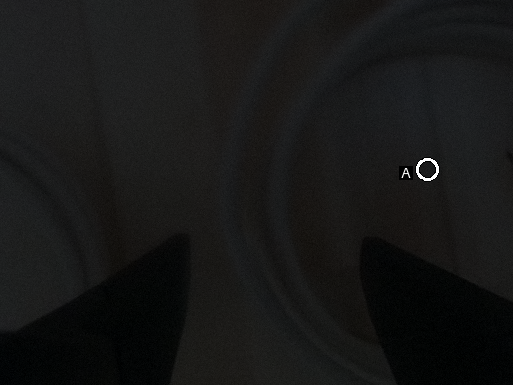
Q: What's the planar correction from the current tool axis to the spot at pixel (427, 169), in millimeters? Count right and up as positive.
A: (56, 9)
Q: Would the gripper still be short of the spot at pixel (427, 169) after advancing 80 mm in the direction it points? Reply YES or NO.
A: NO
